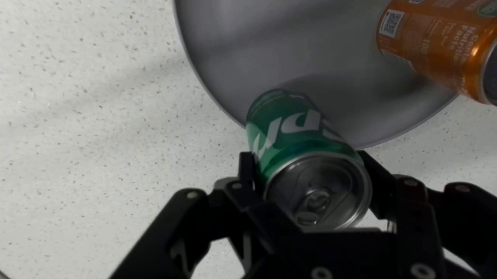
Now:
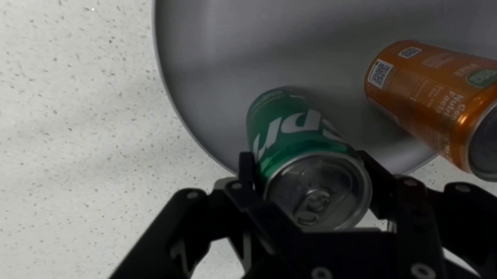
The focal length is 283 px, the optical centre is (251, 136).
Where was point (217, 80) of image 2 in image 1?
[234, 46]
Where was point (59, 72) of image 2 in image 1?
[86, 51]
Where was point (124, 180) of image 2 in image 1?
[154, 152]
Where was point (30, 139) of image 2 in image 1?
[65, 119]
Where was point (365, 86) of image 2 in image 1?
[377, 39]
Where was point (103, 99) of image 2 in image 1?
[129, 75]
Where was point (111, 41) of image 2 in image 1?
[131, 16]
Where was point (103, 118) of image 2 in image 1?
[130, 93]
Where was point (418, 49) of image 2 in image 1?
out of view
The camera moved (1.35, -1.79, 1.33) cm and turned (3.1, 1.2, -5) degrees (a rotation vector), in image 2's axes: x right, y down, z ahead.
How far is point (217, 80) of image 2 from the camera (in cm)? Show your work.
In image 1: (234, 46)
Lens distortion: small
Corrected for the turn = (234, 46) rotated by (-3.1, -1.2, 5) degrees = (236, 61)
Disparity in x = 236 - 217 = 19 px
Pixels from centre = 236 - 251 = -15 px
Depth = (focal length · move right - pixels from centre · move ahead) / disparity = (283 · 1.35 - (-15) · 1.33) / 19 = (382.05 - (-19.95)) / 19 = 402 / 19 = 21.2 cm
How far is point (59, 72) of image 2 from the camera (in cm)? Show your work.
In image 1: (86, 51)
Lens distortion: small
Corrected for the turn = (86, 51) rotated by (-3.1, -1.2, 5) degrees = (88, 52)
Disparity in x = 88 - 59 = 29 px
Pixels from centre = 88 - 251 = -163 px
Depth = (focal length · move right - pixels from centre · move ahead) / disparity = (283 · 1.35 - (-163) · 1.33) / 29 = (382.05 - (-216.79)) / 29 = 598.84 / 29 = 20.6 cm
